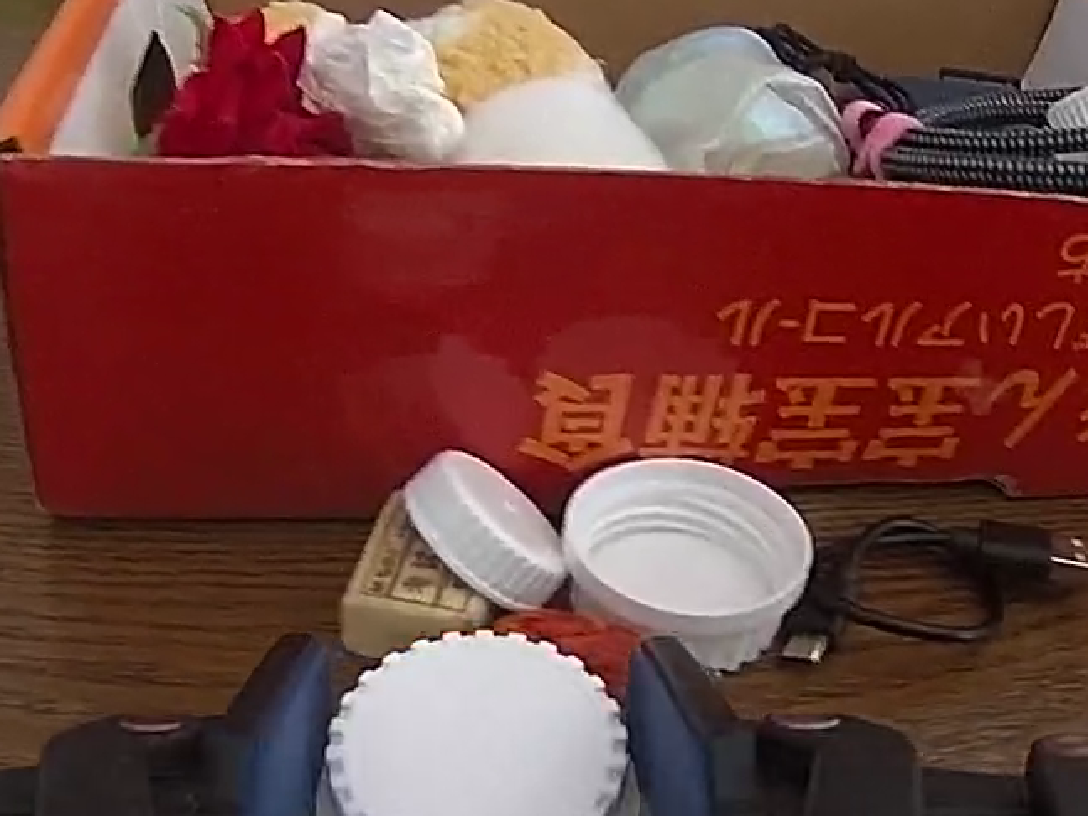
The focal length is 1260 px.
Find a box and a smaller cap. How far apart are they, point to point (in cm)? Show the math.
Box: at (731, 345), depth ≈ 20.9 cm
Smaller cap: at (487, 524), depth ≈ 19.2 cm
Difference in the image plane ≈ 5.0 cm
Depth difference = 20.9 - 19.2 = 1.7 cm
Distance = √(difference in the image plane² + depth difference²) = √(5.0² + 1.7²) = 5.3 cm
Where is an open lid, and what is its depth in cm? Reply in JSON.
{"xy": [689, 563], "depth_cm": 20.1}
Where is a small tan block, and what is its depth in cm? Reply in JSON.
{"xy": [403, 588], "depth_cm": 19.3}
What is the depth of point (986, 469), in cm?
23.5
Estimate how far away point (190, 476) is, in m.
0.213
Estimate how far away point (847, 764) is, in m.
0.092
